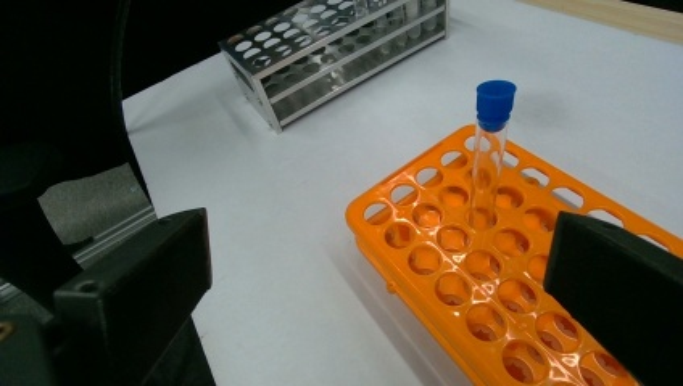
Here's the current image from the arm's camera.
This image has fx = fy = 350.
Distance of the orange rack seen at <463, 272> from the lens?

18.8 centimeters

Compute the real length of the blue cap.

2.2 centimeters

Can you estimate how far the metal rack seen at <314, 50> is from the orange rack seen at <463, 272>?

27.1 centimeters

